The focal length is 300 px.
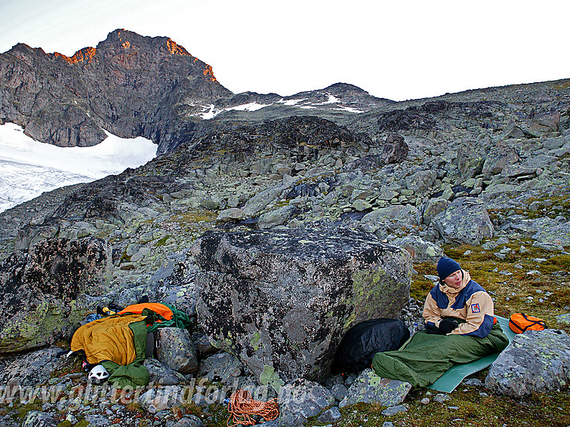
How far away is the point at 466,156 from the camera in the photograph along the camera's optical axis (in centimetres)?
1654

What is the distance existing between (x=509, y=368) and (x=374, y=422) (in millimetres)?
1615

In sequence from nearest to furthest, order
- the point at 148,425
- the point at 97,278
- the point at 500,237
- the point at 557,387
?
the point at 557,387 → the point at 148,425 → the point at 97,278 → the point at 500,237

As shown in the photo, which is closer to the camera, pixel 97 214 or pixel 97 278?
pixel 97 278

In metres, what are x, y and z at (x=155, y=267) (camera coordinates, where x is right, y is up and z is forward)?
(-5.97, -2.49, 13.85)

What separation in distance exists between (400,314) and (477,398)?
224 centimetres

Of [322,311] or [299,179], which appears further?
[299,179]

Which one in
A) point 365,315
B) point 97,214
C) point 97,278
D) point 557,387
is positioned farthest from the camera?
point 97,214

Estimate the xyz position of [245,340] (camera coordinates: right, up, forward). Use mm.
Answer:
(-637, -2055, 4859)

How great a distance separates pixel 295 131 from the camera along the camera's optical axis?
135ft

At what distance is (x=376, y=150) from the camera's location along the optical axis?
3711 cm

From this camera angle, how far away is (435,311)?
477cm

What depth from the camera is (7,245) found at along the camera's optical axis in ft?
79.4

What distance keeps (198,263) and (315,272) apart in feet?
7.86

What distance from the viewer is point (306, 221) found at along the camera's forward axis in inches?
645

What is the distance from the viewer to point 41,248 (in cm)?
646

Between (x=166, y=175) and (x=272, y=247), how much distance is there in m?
31.3

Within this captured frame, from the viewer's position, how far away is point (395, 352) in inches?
150

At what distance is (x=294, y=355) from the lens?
4.36m

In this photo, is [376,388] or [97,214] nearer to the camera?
[376,388]

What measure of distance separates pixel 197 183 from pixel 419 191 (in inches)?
885

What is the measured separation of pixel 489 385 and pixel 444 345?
2.11 feet

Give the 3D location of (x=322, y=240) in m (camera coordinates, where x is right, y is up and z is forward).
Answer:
(0.66, -0.47, 5.33)
